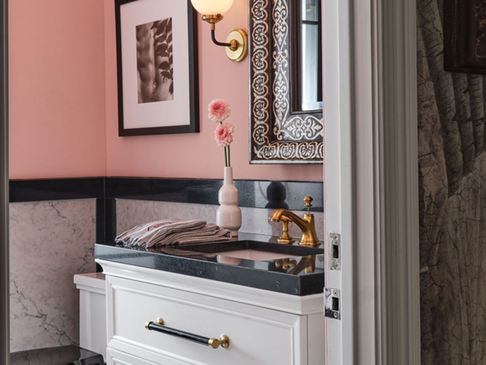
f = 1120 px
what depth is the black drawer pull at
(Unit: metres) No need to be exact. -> 2.8
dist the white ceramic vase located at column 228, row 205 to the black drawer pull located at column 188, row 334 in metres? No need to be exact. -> 0.5
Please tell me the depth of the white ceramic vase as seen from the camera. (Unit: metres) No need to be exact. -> 3.2
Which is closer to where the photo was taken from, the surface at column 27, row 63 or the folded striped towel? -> folded striped towel
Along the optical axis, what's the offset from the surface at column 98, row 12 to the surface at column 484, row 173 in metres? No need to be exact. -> -1.7
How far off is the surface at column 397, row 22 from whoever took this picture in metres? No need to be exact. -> 2.0
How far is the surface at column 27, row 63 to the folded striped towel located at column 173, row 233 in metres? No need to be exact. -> 0.9
